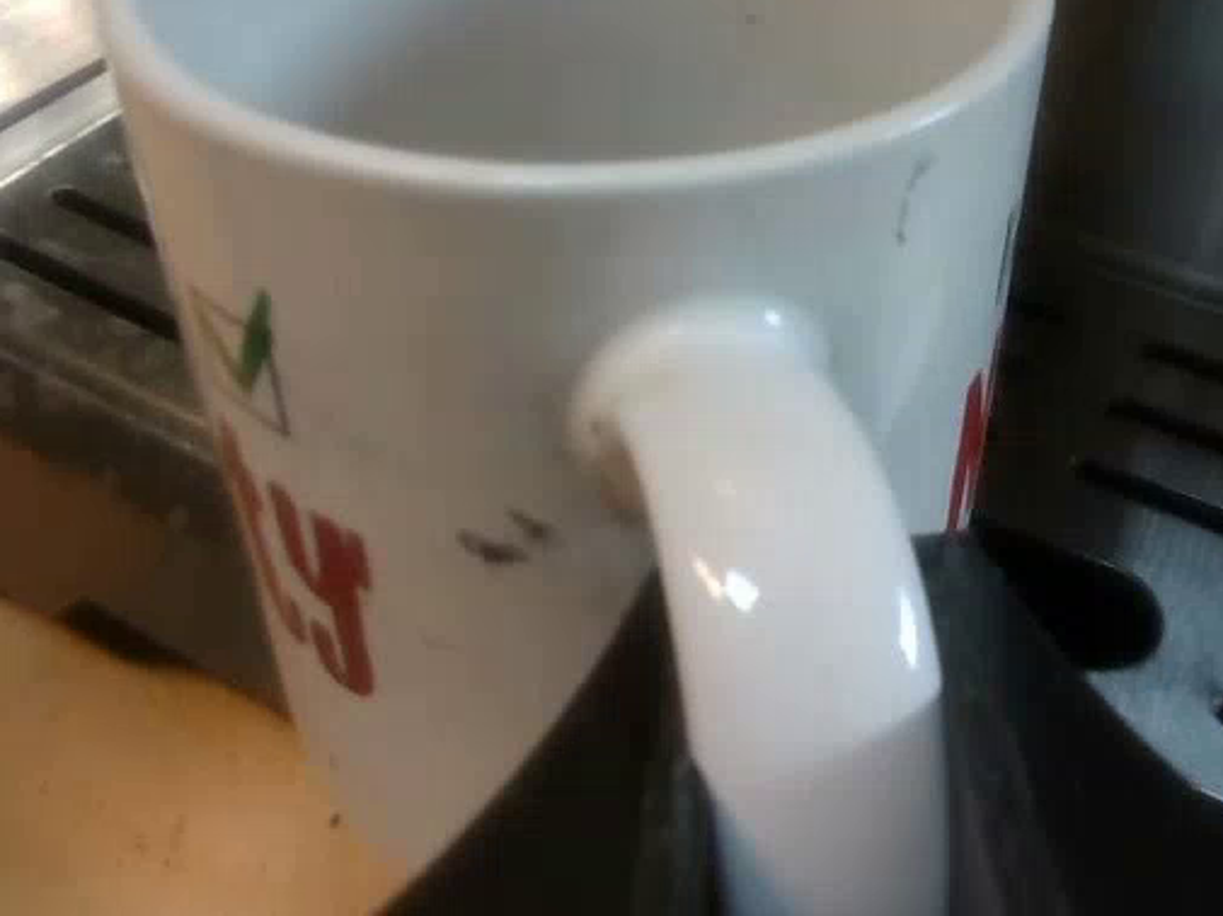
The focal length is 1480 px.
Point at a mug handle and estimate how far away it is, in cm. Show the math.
Pixel: (800, 577)
Opposite edges: (673, 655), (919, 574)
Apparent size = √((919 − 673)² + (655 − 574)²) = 259 px
Physical size ≈ 1.6 cm
Depth = focal length × physical size / apparent size = 1480 × 1.6 / 259 = 9.1 cm
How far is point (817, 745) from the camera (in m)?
0.09
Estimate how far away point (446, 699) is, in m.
0.15
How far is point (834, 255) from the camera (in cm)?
12.4
